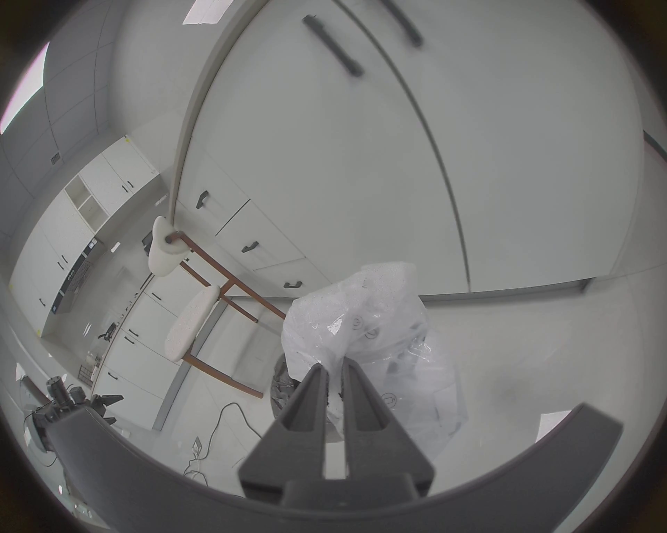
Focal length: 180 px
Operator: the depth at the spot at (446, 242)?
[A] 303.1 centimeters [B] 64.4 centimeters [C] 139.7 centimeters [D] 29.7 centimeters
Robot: [D]
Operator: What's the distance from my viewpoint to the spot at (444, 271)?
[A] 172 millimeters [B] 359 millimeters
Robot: [B]
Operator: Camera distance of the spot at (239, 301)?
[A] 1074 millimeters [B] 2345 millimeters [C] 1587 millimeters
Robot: [C]
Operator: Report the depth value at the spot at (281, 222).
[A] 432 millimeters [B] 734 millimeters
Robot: [A]
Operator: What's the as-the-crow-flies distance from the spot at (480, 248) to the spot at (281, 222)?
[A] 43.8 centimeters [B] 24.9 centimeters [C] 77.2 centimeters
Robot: [A]
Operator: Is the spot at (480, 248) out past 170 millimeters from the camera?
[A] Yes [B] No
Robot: [A]
